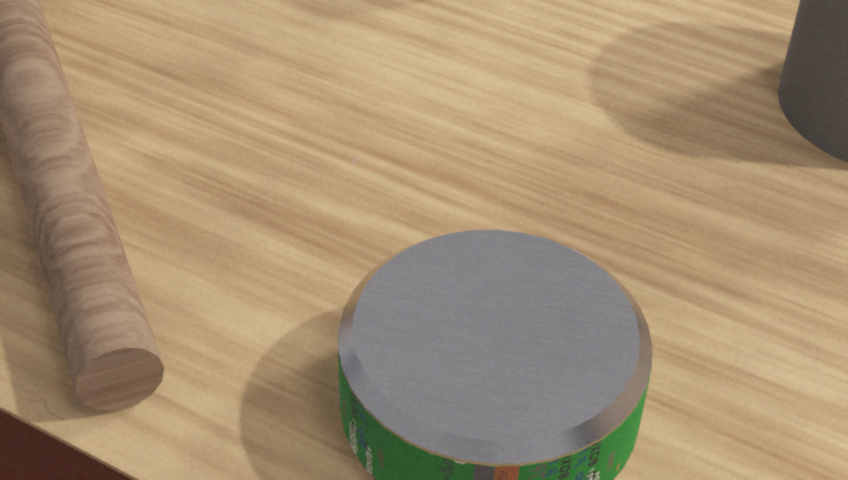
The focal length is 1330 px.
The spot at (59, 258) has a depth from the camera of 39 centimeters.
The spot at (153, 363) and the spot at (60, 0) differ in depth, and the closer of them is the spot at (153, 363).
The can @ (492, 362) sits 35 centimeters from the camera.
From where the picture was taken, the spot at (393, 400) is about 34 centimeters away.
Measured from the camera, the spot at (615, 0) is 54 centimeters away.
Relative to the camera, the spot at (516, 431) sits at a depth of 33 centimeters.
